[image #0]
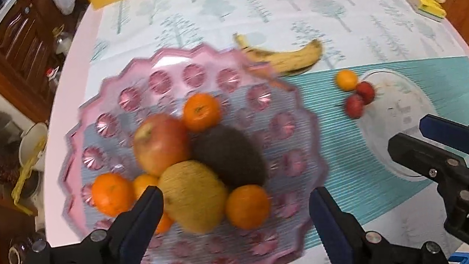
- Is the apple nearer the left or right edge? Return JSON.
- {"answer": "left"}
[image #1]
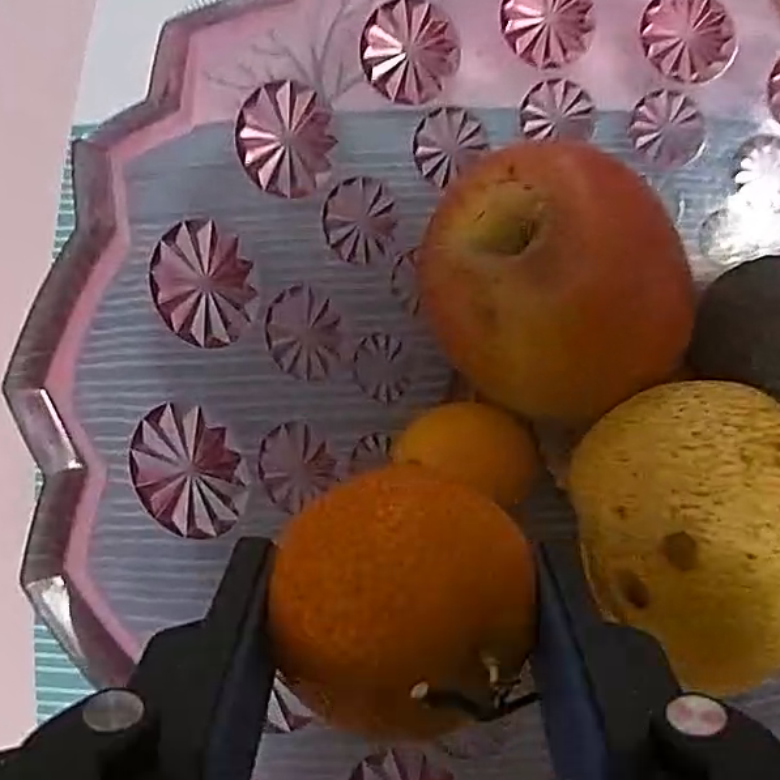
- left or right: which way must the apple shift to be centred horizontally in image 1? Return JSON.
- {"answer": "left"}
